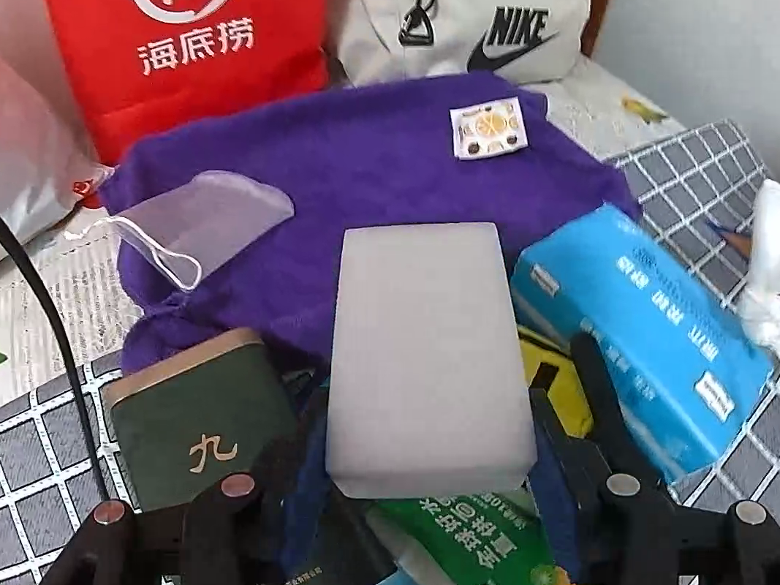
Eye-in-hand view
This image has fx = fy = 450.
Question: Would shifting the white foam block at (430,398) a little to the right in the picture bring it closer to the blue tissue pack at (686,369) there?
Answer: yes

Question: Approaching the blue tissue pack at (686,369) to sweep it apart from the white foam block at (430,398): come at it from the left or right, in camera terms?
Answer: left

